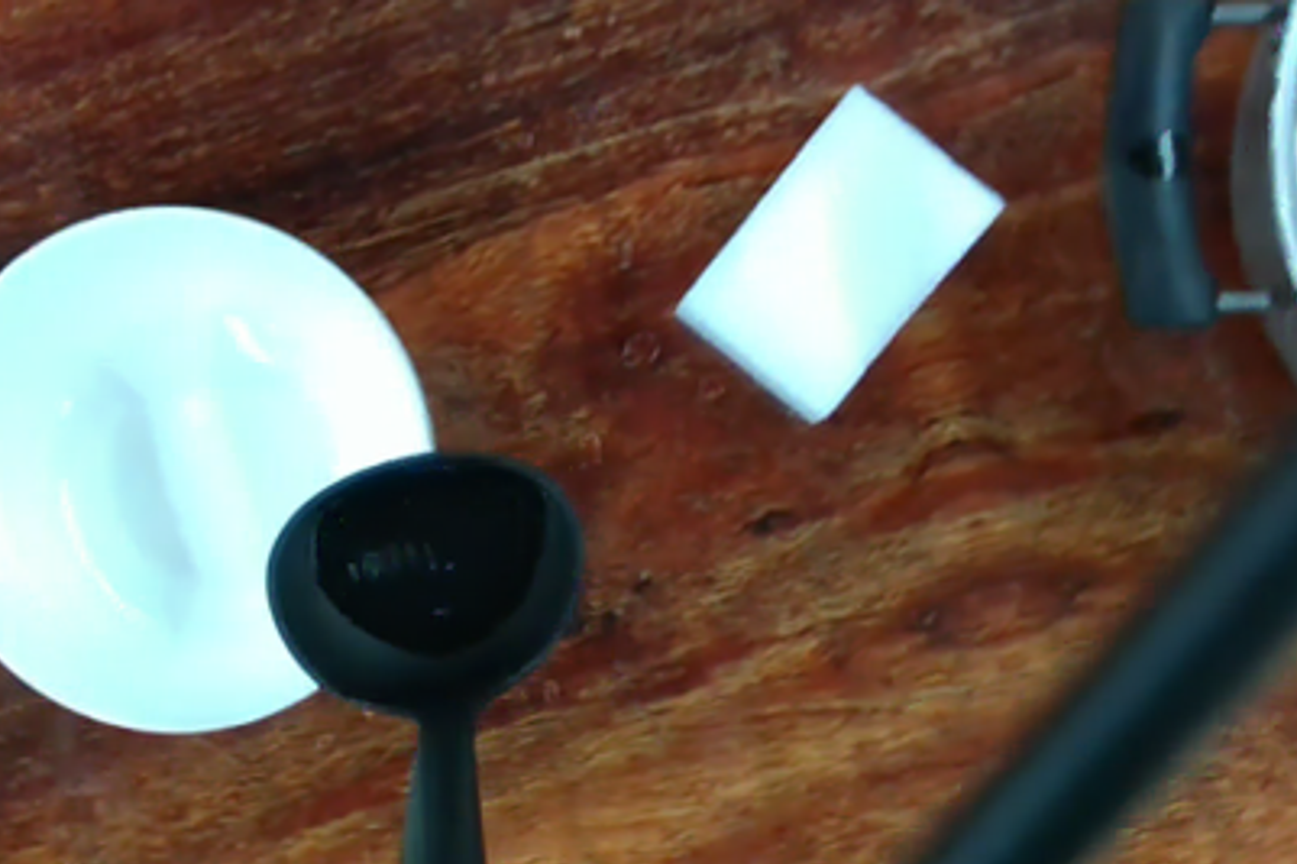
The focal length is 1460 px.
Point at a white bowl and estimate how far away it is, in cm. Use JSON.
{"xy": [173, 376], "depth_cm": 58.0}
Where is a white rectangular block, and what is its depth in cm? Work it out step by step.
Position in the image: (871, 215)
Opposite edges: (747, 371), (930, 144)
Span in the image = √((930 - 747)² + (371 - 144)²) = 292 px
Physical span ≈ 10.3 cm
Distance = focal length · physical span / span in the image = 1460 · 10.3 / 292 = 51.5 cm
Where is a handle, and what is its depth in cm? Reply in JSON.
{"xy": [1166, 276], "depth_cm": 45.8}
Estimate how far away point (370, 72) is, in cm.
57.5
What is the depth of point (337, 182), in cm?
58.0
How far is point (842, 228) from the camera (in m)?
0.54
